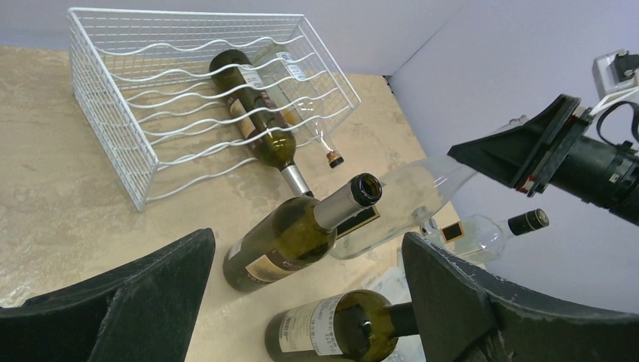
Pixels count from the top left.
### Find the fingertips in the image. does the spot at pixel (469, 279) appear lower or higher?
lower

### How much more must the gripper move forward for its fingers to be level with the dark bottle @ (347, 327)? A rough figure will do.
roughly 3 centimeters

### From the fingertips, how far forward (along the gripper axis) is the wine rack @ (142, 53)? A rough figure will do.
roughly 34 centimeters

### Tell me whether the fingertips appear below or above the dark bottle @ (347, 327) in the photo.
above

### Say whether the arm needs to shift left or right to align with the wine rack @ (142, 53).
left

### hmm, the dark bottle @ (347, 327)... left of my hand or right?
right

